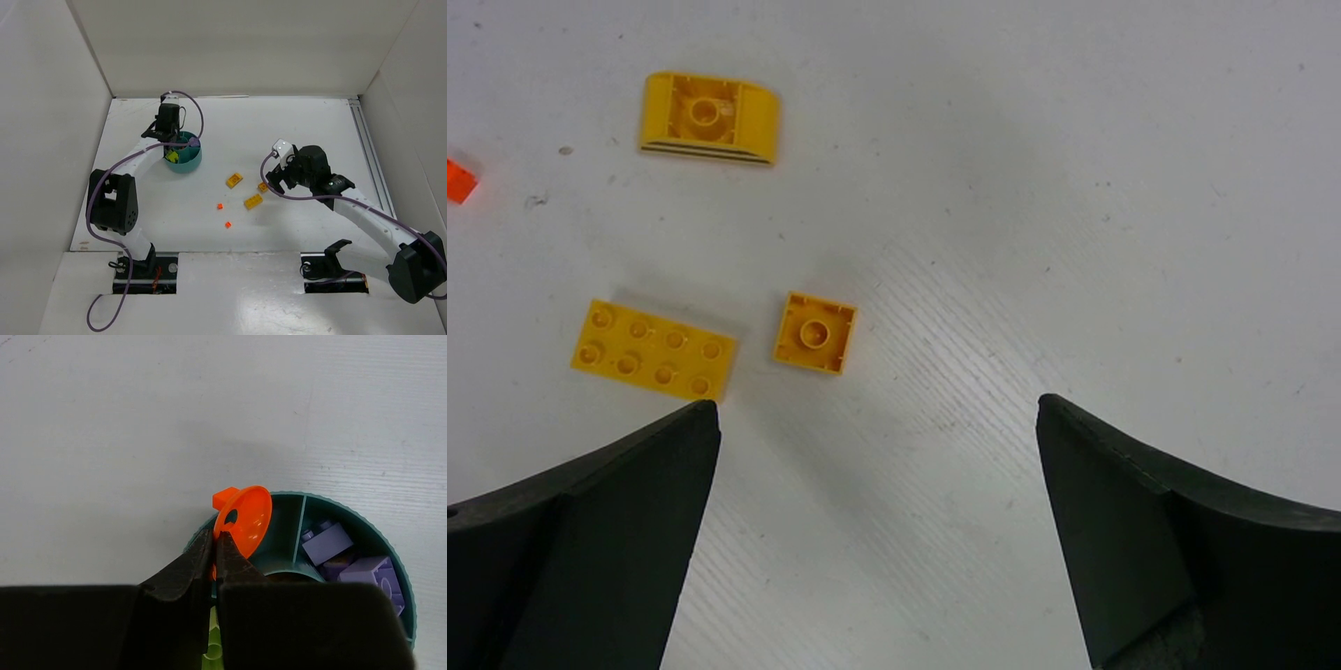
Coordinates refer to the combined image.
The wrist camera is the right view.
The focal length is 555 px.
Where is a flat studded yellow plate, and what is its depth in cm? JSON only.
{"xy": [653, 354], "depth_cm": 24.0}
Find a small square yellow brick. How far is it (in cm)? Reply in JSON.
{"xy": [814, 335], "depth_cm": 25.2}
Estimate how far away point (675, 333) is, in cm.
24.2
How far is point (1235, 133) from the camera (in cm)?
30.8
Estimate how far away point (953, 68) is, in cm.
28.6
